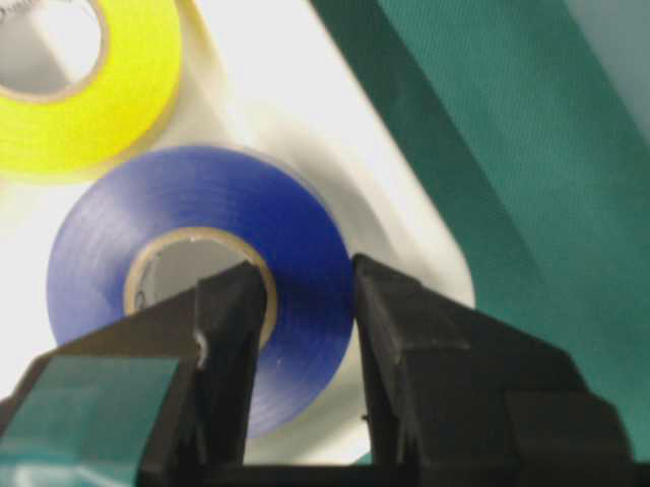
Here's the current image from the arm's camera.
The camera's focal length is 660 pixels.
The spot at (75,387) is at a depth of 3.1 in.
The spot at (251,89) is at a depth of 7.6 in.
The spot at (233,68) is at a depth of 7.7 in.
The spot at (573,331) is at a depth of 8.7 in.
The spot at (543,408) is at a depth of 3.1 in.
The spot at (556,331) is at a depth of 8.6 in.
